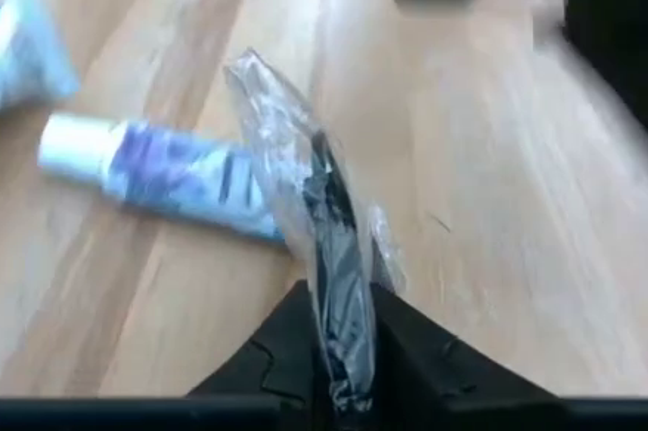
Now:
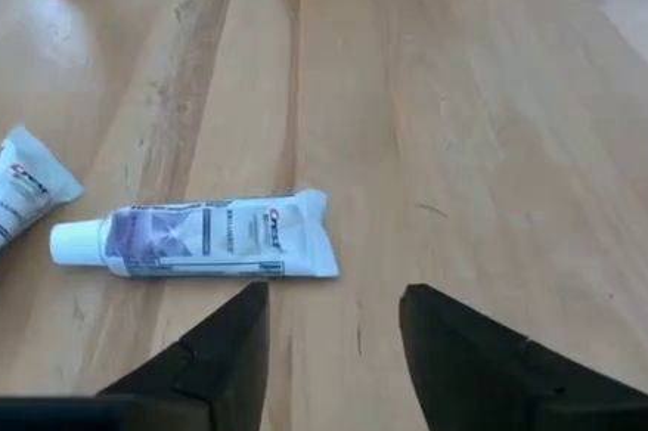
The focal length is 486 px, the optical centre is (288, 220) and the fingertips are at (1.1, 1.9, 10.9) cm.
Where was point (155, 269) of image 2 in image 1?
[159, 202]
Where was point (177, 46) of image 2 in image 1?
out of view
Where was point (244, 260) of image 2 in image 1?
[259, 221]
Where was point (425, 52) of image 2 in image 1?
[446, 71]
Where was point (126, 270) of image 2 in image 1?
[124, 194]
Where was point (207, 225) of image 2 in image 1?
[227, 172]
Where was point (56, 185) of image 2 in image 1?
[54, 73]
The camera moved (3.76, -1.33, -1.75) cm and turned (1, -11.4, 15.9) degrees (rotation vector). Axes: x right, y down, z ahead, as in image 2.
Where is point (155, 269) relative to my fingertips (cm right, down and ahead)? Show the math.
In image 1: (159, 202)
Lens distortion: small
Corrected for the turn = (159, 202) rotated by (-1, 11.4, -15.9) degrees = (259, 233)
Shift in x = 259 − 155 = 104 px
Pixels from centre = 259 − 288 = -29 px
Depth = (focal length × move right − pixels from centre × move ahead) / shift = (486 × 3.76 − (-29) × (-1.75)) / 104 = (1827.36 − 50.75) / 104 = 1776.61 / 104 = 17.1 cm
Right of the camera = (x − centre x) × depth / focal length = (155 − 288) × 17.1 / 486 = -4.7 cm
Down from the camera = (y − centre y) × depth / focal length = (269 − 220) × 17.1 / 486 = 1.7 cm
Offset = (right, down, depth) − fingertips = (-4.7, 1.7, 17.1) − (1.1, 1.9, 10.9) = (-5.8, -0.2, 6.2) cm
Is that point where the fingertips would close? no
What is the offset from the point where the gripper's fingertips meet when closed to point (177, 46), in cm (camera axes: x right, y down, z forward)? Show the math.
In image 1: out of view, so can't triangulate
Depth by eye ≈ 28.1 cm
Right of the camera = (x − centre x) × depth / focal length = (177 − 288) × 28.1 / 486 = -6.4 cm
Down from the camera = (y − centre y) × depth / focal length = (46 − 220) × 28.1 / 486 = -10.1 cm
Offset = (right, down, depth) − fingertips = (-6.4, -10.1, 28.1) − (1.1, 1.9, 10.9) = (-7.5, -12.0, 17.2) cm
Is that point where the fingertips would close? no
